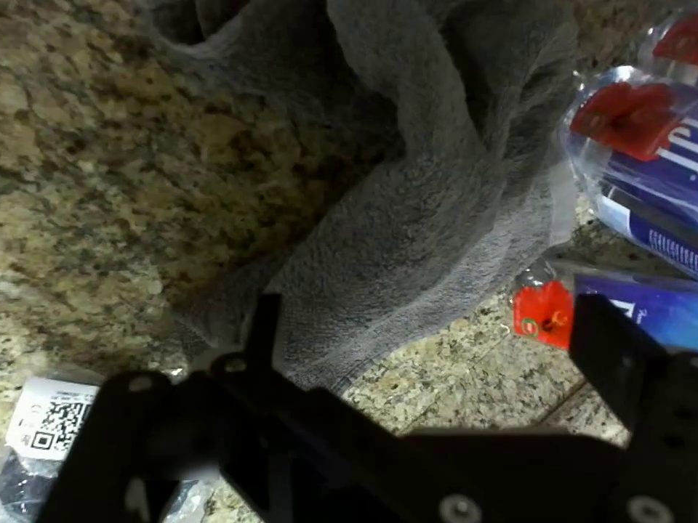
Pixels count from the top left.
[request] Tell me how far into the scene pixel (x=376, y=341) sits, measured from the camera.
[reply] About 389 mm.
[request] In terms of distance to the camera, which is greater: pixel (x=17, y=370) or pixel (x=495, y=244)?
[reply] Pixel (x=495, y=244).
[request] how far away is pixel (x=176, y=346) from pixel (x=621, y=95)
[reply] About 322 mm.
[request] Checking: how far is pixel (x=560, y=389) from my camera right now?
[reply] About 584 mm.
